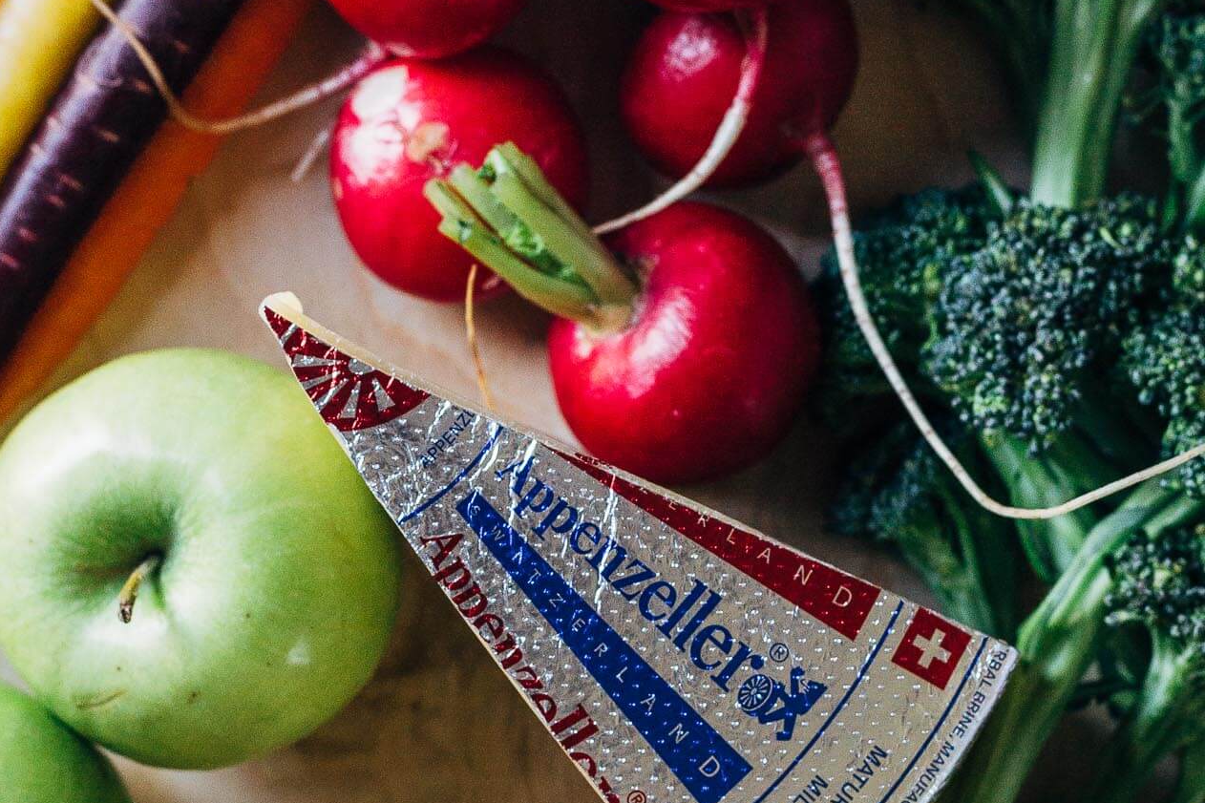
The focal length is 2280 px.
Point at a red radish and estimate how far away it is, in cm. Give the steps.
Pixel: (648, 321)
Endpoints: (449, 179), (790, 424)
Size in pixels = sqrt((790 - 449)^2 + (424 - 179)^2) = 420 px
Actual size ≈ 7.4 cm
Depth = focal length * actual size / size in pixels = 2280 * 7.4 / 420 = 40.2 cm
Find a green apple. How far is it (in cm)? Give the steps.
Pixel: (184, 559)
Endpoints: (30, 415), (343, 704)
Size in pixels = sqrt((343 - 30)^2 + (704 - 415)^2) = 426 px
Actual size ≈ 7.2 cm
Depth = focal length * actual size / size in pixels = 2280 * 7.2 / 426 = 38.5 cm
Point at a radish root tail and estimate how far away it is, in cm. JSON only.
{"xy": [250, 115], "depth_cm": 43.2}
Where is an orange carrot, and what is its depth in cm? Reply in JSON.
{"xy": [167, 145], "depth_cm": 43.0}
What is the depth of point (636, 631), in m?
0.36
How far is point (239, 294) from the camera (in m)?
0.44
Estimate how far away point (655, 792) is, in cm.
36.8
